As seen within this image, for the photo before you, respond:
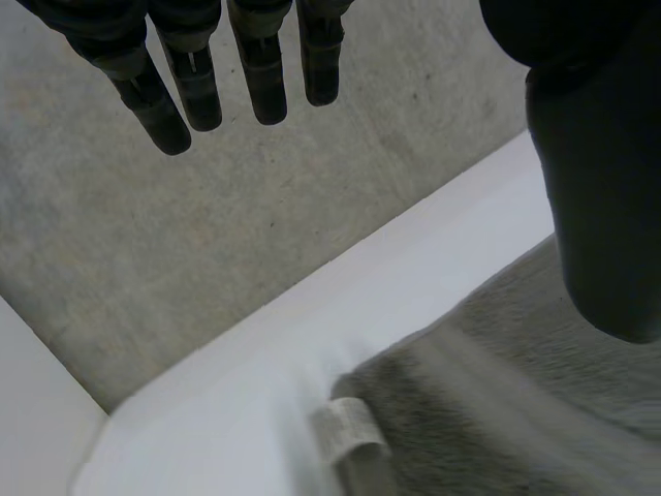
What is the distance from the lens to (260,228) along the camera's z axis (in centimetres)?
62.2

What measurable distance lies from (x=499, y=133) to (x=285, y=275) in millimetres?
443

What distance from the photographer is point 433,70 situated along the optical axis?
658 mm

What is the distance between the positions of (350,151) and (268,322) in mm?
295

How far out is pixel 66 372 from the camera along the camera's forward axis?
56.2cm

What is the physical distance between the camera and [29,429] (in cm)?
45.1

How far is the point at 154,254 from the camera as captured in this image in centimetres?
58.9

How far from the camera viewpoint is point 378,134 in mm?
649

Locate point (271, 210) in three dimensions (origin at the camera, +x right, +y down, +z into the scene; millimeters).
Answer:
(-92, -63, 622)

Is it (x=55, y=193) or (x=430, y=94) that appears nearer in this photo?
(x=55, y=193)

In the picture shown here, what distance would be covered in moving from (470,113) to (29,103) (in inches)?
25.63

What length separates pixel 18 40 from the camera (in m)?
0.512

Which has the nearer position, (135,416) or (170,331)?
(135,416)

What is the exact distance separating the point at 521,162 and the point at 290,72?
0.364 metres

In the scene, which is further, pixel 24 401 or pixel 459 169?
pixel 459 169

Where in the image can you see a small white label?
(345, 433)

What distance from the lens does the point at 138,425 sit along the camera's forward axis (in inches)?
19.01

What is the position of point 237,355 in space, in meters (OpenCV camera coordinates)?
(-0.117, 0.130, 0.501)
